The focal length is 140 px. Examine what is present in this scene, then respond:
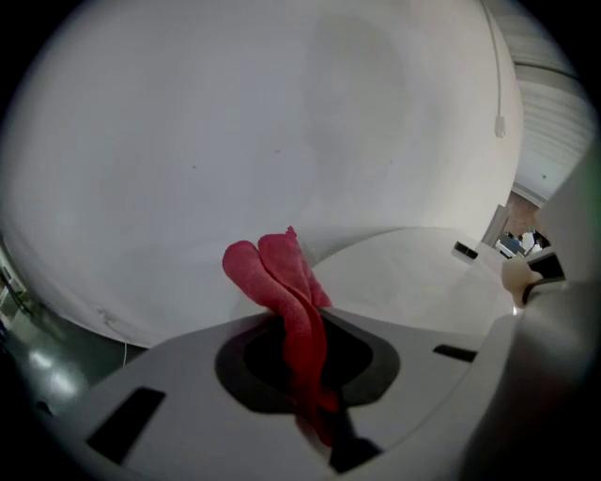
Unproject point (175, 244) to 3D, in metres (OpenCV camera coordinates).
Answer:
(-0.200, 0.008, 0.181)

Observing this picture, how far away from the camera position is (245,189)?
0.176m

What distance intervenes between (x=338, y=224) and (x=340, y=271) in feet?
0.335

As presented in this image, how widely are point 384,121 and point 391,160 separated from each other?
0.068 metres

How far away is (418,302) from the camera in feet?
0.458

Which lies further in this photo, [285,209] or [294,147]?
[285,209]

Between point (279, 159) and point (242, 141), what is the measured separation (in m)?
0.051

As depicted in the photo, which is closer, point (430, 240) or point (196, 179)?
point (196, 179)

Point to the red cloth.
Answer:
(283, 283)

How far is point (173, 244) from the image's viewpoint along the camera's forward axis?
18.0 cm

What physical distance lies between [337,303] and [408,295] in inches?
3.86

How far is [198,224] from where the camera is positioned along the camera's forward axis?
0.588 ft

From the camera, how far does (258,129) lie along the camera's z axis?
141 mm

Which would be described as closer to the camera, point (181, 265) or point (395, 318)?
point (395, 318)

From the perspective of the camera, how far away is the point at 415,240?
0.265 metres

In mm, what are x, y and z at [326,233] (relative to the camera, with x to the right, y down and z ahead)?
(45, -12, 254)

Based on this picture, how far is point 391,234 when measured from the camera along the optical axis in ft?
0.895

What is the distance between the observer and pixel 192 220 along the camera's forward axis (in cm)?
17.4
